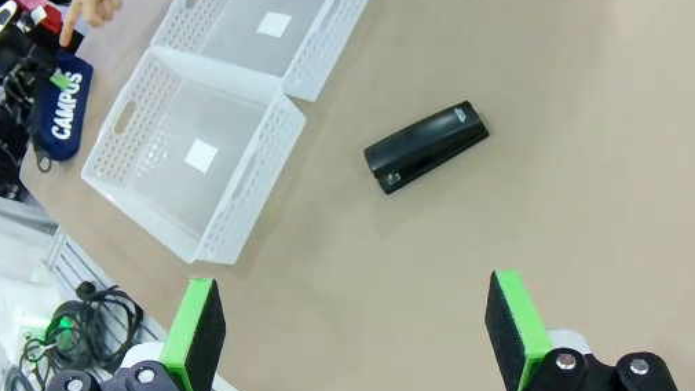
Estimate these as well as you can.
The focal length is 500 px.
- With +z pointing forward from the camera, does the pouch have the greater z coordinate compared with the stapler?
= yes
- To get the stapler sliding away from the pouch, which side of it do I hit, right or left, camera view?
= left
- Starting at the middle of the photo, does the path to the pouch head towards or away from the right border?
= away from
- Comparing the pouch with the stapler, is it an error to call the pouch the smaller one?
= yes
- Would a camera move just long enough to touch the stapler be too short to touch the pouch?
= yes
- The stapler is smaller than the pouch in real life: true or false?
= true
